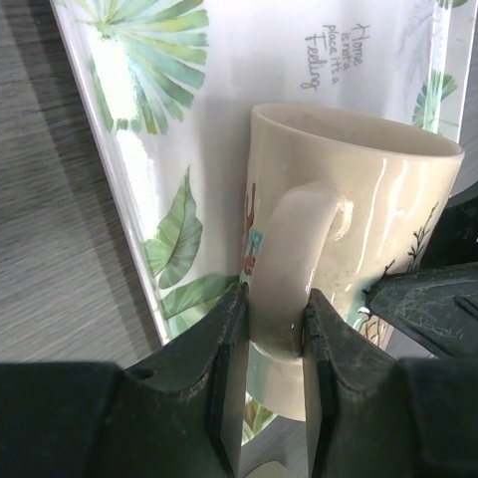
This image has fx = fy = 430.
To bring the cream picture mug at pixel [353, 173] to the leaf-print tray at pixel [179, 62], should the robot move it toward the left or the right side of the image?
left

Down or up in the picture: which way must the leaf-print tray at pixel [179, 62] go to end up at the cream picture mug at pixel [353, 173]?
down

